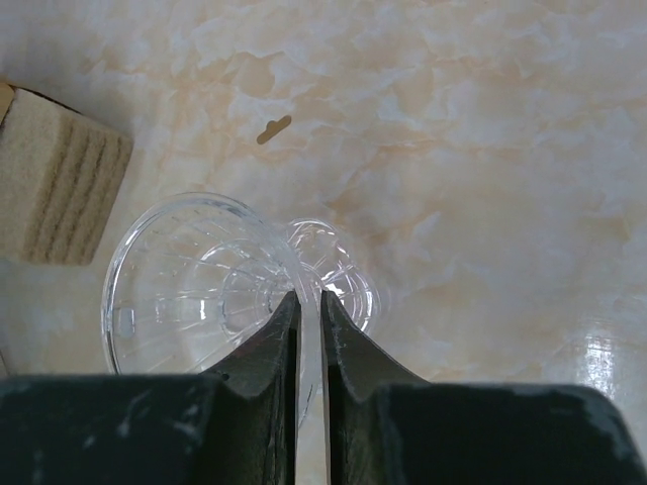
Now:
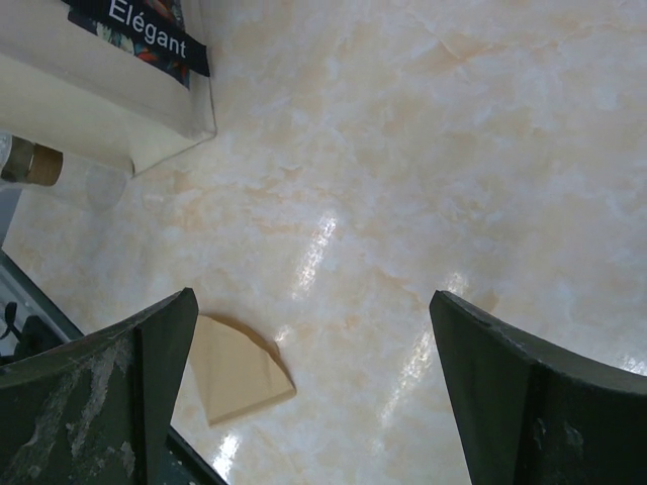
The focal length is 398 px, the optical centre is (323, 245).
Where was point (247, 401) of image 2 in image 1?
out of view
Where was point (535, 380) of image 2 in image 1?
on the gripper
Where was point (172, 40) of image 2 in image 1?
out of view
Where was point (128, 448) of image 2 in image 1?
on the gripper
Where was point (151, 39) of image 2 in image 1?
out of view
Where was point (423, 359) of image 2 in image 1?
out of view
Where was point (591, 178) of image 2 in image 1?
out of view
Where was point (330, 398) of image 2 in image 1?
out of view
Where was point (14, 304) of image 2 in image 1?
out of view
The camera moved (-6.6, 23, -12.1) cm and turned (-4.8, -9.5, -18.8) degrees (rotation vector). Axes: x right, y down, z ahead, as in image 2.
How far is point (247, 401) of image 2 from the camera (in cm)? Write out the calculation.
In image 1: out of view, so can't triangulate
Depth ~ 38.4 cm
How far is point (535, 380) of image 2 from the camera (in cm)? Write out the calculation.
In image 1: it moves with the camera, so can't triangulate
Depth ~ 8.0 cm
